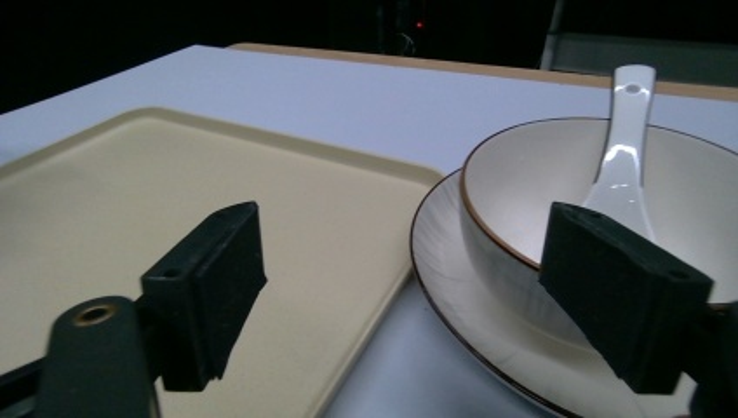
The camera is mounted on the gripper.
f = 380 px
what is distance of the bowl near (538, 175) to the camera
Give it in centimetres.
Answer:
19
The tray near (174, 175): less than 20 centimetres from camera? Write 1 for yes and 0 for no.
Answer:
0
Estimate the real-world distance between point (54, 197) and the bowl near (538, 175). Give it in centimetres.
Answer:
36
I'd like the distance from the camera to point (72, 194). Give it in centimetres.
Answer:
31
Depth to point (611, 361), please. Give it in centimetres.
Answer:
8
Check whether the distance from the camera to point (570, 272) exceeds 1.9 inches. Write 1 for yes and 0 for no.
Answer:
1
